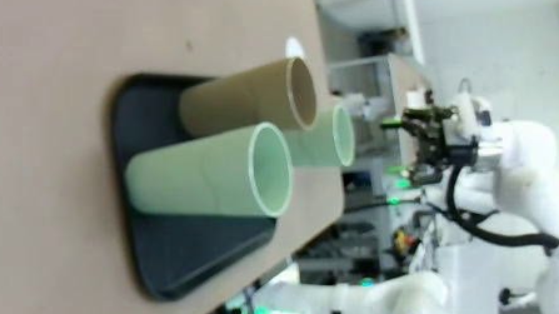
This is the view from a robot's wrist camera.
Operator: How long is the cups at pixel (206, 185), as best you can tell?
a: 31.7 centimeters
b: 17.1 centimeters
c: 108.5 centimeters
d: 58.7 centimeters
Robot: b
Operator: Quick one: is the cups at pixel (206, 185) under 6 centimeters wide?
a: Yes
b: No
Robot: b
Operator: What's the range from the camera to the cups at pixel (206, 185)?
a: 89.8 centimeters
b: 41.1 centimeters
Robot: b
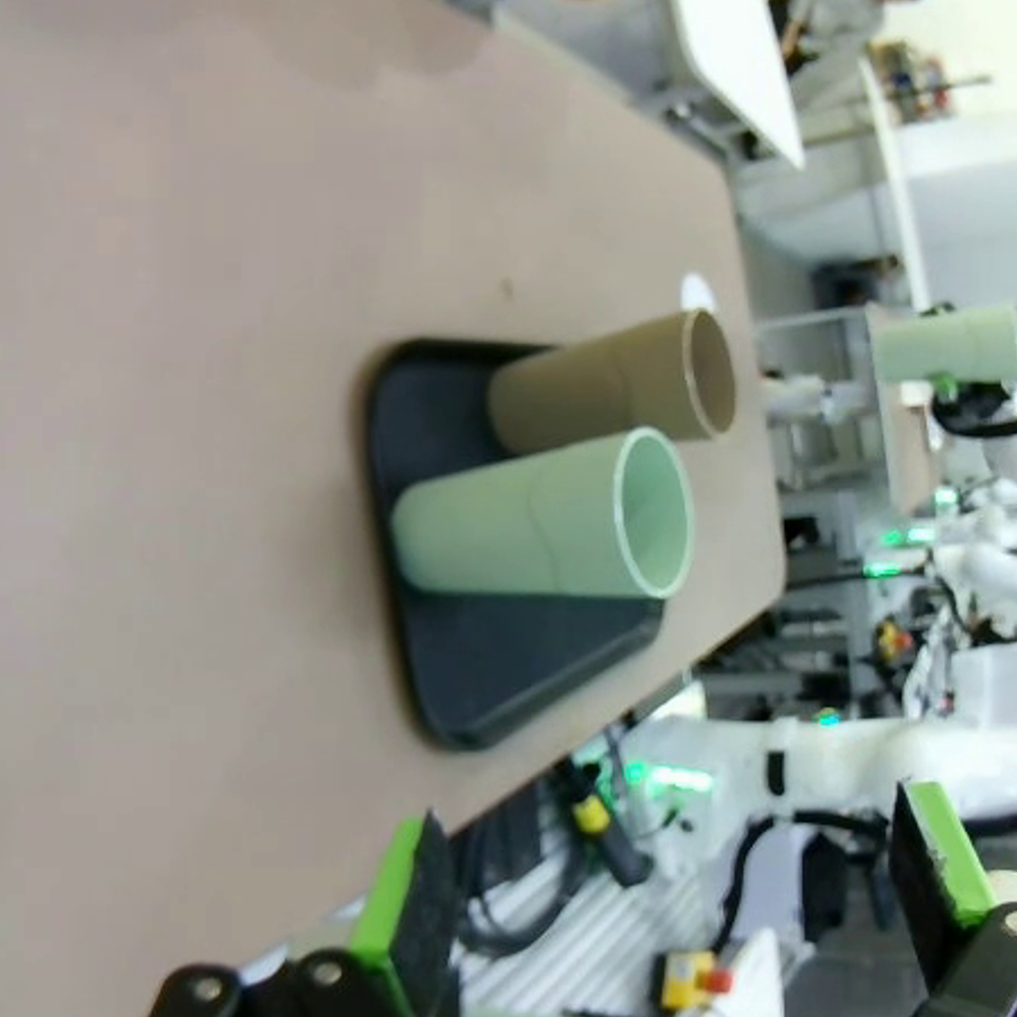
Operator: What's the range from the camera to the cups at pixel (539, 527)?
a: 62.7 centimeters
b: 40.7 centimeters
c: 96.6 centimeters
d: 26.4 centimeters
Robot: b
